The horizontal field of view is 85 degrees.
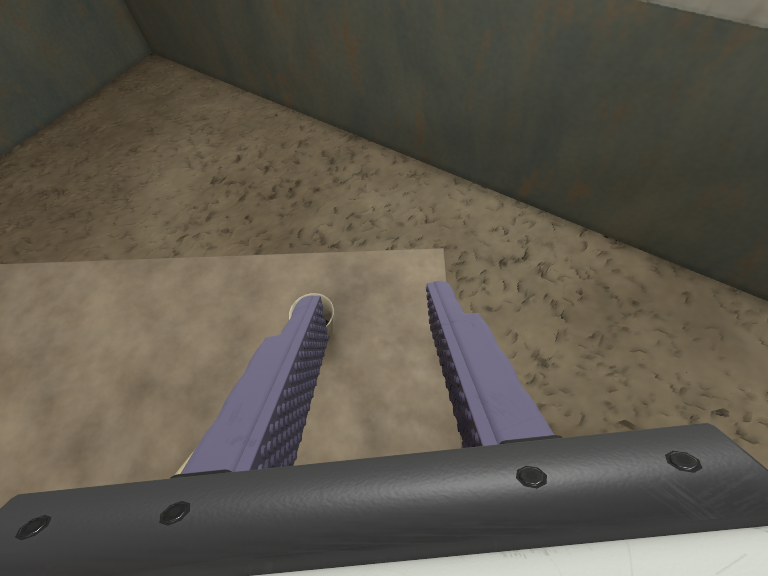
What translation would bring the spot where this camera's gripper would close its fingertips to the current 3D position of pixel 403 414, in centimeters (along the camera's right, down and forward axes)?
(2.7, 13.8, 28.7)

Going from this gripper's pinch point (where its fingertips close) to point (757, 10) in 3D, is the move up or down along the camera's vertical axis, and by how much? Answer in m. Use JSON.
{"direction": "up", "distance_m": 0.593}

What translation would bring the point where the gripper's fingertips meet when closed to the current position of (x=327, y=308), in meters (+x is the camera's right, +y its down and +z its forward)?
(-0.068, 0.015, 0.328)

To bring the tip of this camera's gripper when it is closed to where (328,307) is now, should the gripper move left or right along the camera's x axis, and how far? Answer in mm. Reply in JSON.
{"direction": "left", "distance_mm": 66}

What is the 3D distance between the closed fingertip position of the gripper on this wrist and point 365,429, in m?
0.320

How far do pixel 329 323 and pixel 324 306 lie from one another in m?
0.037

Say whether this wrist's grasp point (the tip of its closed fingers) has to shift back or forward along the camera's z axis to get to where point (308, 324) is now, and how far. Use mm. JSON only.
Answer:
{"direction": "back", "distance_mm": 37}

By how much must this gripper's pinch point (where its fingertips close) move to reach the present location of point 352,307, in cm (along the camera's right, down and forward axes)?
(-3.9, 1.5, 36.3)

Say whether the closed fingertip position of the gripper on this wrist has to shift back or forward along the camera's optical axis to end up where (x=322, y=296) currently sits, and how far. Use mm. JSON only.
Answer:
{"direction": "forward", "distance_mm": 315}

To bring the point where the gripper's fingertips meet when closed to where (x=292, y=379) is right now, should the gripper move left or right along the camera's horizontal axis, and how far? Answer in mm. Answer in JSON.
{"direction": "left", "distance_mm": 25}

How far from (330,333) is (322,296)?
0.052 m

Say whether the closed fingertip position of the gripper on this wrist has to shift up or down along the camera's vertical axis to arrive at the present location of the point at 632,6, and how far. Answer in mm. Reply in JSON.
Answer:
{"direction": "up", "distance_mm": 674}

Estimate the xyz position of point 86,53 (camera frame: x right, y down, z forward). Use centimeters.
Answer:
(-147.8, -116.5, 208.4)

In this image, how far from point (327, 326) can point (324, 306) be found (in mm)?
39

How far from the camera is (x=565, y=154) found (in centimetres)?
138.6

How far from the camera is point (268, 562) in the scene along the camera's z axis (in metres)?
0.059

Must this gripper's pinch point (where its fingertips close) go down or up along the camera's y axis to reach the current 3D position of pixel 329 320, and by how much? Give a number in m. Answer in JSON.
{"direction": "down", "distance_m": 0.032}

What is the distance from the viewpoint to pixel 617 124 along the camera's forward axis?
1.216 m

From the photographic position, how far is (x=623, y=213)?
1.434 metres

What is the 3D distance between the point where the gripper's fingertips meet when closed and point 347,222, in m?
1.483
